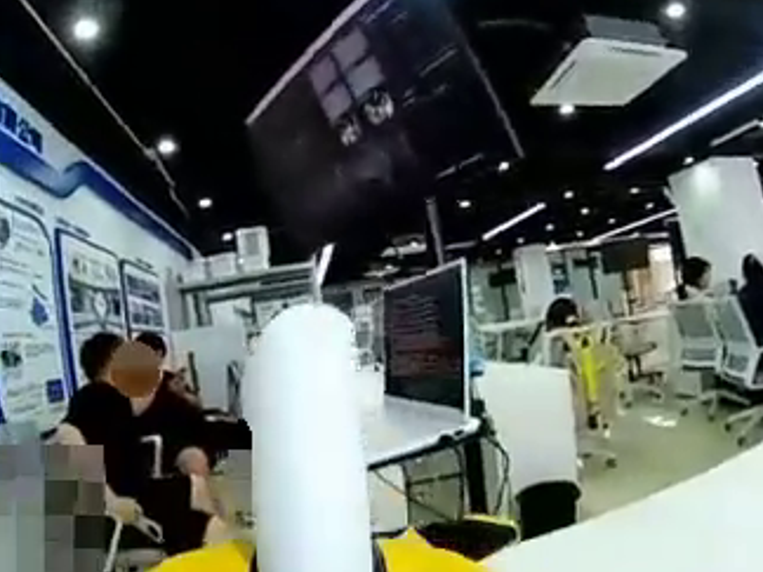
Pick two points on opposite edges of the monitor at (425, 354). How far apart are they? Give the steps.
Actual size ~ 22.3 cm
Edge pixels: (425, 274), (425, 403)
Size in pixels = 403 - 274 = 129 px
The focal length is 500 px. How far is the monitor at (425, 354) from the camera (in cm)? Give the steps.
Distance = focal length * actual size / size in pixels = 500 * 22.3 / 129 = 86.4 cm
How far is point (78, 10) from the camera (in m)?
2.04
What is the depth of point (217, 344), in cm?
457.9
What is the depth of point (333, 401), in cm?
9.9
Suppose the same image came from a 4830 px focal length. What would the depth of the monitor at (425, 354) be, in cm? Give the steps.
Distance = focal length * actual size / size in pixels = 4830 * 22.3 / 129 = 835.0 cm
